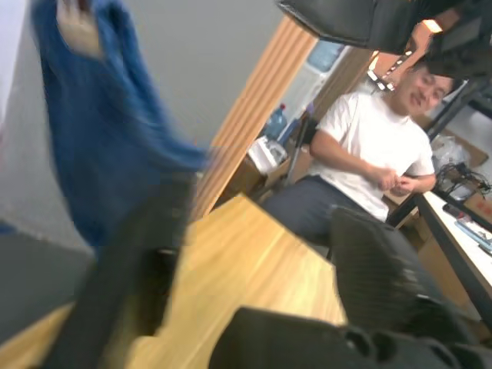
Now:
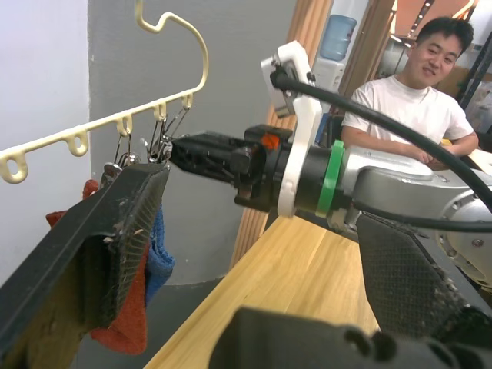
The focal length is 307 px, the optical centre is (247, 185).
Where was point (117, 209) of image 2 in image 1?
on the gripper
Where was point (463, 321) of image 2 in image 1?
on the gripper
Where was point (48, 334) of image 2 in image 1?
on the gripper
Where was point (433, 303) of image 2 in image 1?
on the gripper
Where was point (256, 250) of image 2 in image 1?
[195, 232]
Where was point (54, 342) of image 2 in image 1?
on the gripper
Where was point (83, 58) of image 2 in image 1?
out of view
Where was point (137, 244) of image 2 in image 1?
on the gripper
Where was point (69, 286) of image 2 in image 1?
on the gripper
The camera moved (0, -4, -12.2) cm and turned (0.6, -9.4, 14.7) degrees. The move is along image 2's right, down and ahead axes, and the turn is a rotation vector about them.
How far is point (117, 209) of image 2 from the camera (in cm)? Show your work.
In image 1: it moves with the camera, so can't triangulate
Estimated depth ≈ 6.6 cm
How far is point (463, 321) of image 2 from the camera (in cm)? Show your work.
In image 1: it moves with the camera, so can't triangulate
Estimated depth ≈ 6.1 cm
